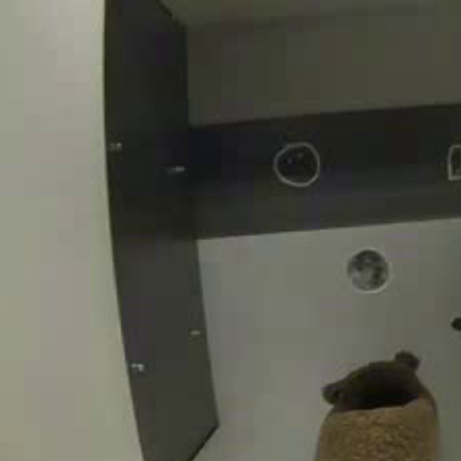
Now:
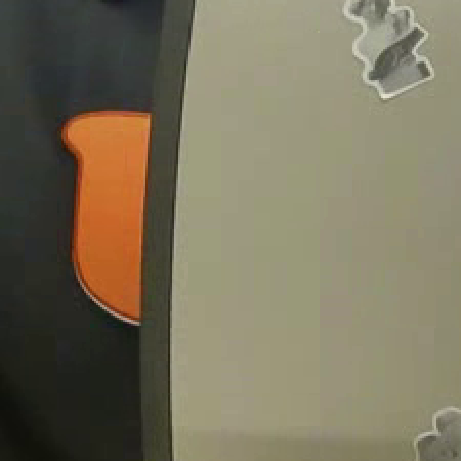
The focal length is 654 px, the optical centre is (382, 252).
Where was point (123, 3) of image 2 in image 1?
hidden
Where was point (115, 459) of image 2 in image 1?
out of view
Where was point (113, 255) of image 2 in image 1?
hidden
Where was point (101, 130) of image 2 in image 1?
hidden
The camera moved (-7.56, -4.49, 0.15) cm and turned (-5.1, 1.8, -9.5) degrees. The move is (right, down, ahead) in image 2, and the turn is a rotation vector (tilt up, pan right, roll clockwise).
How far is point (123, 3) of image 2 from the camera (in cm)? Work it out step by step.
Match in image 1: hidden, so can't triangulate
Estimated depth: about 76.2 cm
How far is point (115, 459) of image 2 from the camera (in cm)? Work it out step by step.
Match in image 1: out of view, so can't triangulate
Estimated depth: about 83.1 cm
